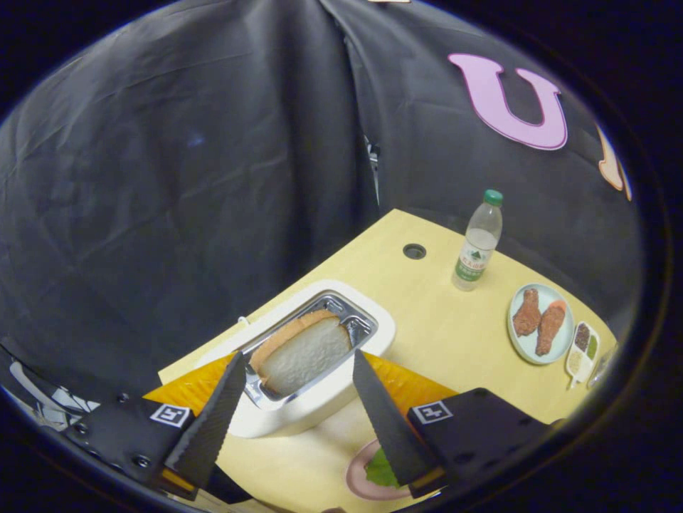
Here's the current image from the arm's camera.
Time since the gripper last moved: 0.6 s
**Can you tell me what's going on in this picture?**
A two-jawed gripper hovers over a white toaster-like appliance with bread in it, on a yellow table with a bottle and plates of food, in front of dark curtains.

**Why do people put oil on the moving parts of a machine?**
Oil reduces friction, so the parts move smoothly and wear out more slowly.

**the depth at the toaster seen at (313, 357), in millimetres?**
177 mm

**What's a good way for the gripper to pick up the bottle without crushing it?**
Grip its sides gently, keeping it upright

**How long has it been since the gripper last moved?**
It has been 0.6 seconds since the gripper last moved.

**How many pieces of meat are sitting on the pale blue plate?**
Two

